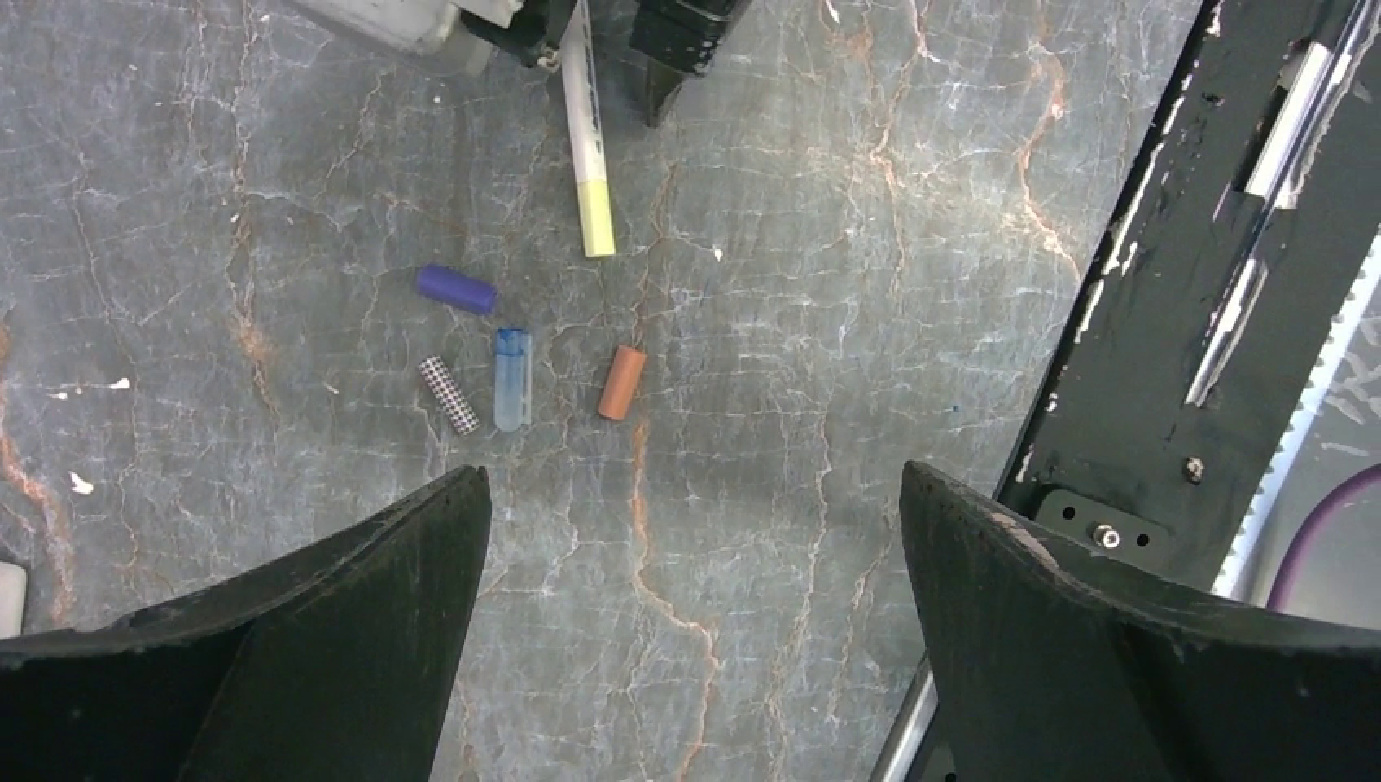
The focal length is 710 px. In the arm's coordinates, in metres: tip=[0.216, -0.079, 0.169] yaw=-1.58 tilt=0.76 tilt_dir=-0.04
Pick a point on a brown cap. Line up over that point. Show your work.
Brown cap: at (621, 386)
Where the gripper would land: (682, 391)
Gap right in the image ~ -0.026 m
Gap up in the image ~ 0.004 m
Image right, in the arm's axes = (cos(yaw), sin(yaw)) = (cos(-1.58), sin(-1.58)) = (-0.009, -1.000)
Image up, in the arm's axes = (-sin(yaw), cos(yaw)) = (1.000, -0.009)
Move = gap right * image right + gap up * image up = -0.026 * (-0.009, -1.000) + 0.004 * (1.000, -0.009) = (0.004, 0.026) m
New position = tip + move = (0.216, -0.079) + (0.004, 0.026) = (0.220, -0.053) m
Length of the move = sqrt(0.004**2 + 0.026**2) = 0.026 m
Already lined up (within 0.02 m)? 0.026 >= 0.02, so no
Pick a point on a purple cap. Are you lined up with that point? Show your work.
Purple cap: at (443, 284)
Where the gripper would land: (682, 391)
Gap right in the image ~ -0.098 m
Gap up in the image ~ 0.047 m
Image right, in the arm's axes = (cos(yaw), sin(yaw)) = (cos(-1.58), sin(-1.58)) = (-0.009, -1.000)
Image up, in the arm's axes = (-sin(yaw), cos(yaw)) = (1.000, -0.009)
Move = gap right * image right + gap up * image up = -0.098 * (-0.009, -1.000) + 0.047 * (1.000, -0.009) = (0.048, 0.098) m
New position = tip + move = (0.216, -0.079) + (0.048, 0.098) = (0.264, 0.019) m
Length of the move = sqrt(0.048**2 + 0.098**2) = 0.109 m
Lined up (within 0.02 m)? 0.109 >= 0.02, so no
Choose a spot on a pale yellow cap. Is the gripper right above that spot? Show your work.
Pale yellow cap: at (591, 191)
Where the gripper would land: (682, 391)
Gap right in the image ~ -0.037 m
Gap up in the image ~ 0.085 m
Image right, in the arm's axes = (cos(yaw), sin(yaw)) = (cos(-1.58), sin(-1.58)) = (-0.009, -1.000)
Image up, in the arm's axes = (-sin(yaw), cos(yaw)) = (1.000, -0.009)
Move = gap right * image right + gap up * image up = -0.037 * (-0.009, -1.000) + 0.085 * (1.000, -0.009) = (0.085, 0.036) m
New position = tip + move = (0.216, -0.079) + (0.085, 0.036) = (0.301, -0.043) m
Length of the move = sqrt(0.085**2 + 0.036**2) = 0.092 m
Lined up (within 0.02 m)? 0.092 >= 0.02, so no
